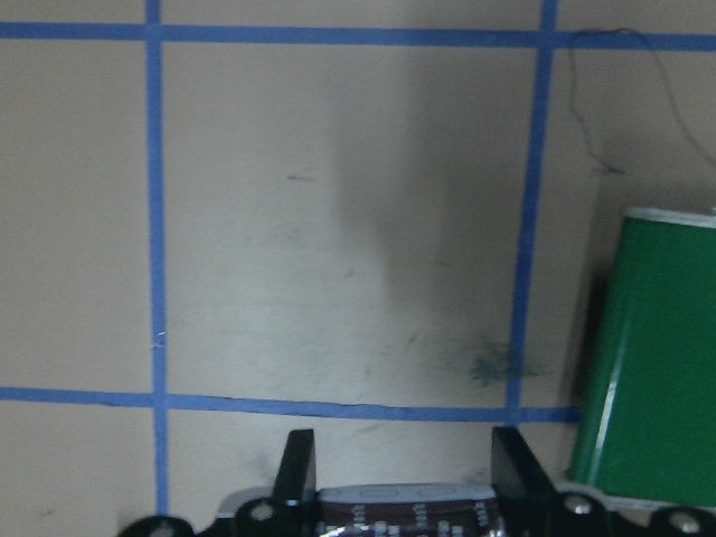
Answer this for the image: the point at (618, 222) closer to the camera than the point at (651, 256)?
No
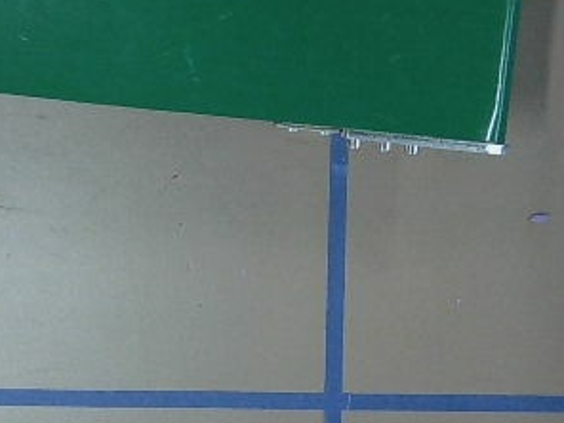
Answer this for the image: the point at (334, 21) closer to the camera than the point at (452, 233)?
Yes
